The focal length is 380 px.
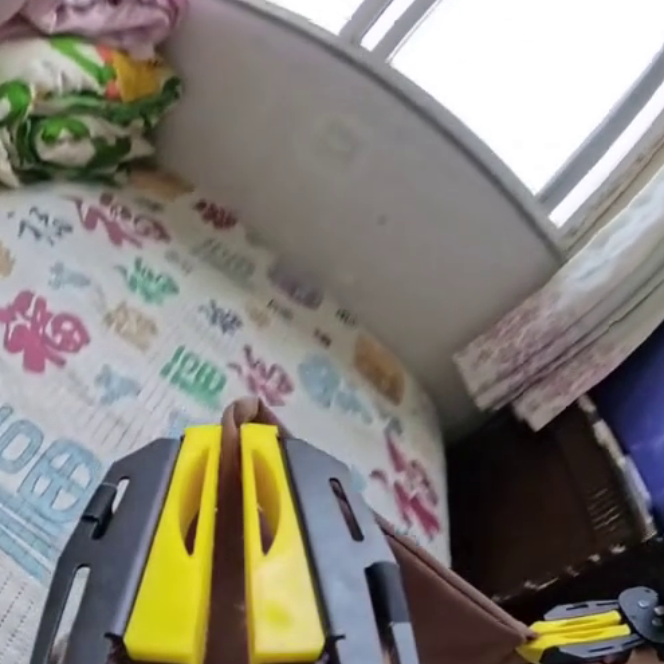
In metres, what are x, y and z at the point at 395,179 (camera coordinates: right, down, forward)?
(0.209, -0.474, 1.154)

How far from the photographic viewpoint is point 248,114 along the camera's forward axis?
3.668ft

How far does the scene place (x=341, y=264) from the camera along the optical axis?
4.148 ft

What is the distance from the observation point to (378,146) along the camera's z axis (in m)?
1.126

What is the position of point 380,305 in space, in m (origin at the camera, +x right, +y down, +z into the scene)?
(0.163, -0.091, 1.287)

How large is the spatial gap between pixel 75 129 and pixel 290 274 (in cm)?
75.9

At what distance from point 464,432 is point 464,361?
12.70 inches

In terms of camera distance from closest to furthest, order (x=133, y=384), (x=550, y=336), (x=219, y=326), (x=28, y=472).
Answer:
(x=28, y=472) → (x=133, y=384) → (x=219, y=326) → (x=550, y=336)

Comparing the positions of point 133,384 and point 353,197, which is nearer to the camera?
point 133,384

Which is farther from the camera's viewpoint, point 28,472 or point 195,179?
point 195,179

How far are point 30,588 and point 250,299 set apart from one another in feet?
2.548

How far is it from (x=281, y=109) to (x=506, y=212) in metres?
0.752

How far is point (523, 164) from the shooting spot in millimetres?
1308

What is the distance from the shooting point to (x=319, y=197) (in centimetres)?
120.1

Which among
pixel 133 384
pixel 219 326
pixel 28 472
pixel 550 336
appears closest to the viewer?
pixel 28 472

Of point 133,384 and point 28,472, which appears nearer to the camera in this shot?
point 28,472

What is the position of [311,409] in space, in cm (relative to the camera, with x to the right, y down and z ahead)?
(-3.8, 15.4, 73.9)

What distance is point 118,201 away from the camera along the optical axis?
2.870ft

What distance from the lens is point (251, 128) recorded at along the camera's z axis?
113.6 cm

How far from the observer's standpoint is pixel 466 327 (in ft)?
4.179

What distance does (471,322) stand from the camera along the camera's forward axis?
1267 mm

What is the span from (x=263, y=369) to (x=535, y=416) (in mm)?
821

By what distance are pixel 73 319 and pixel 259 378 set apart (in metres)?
0.351
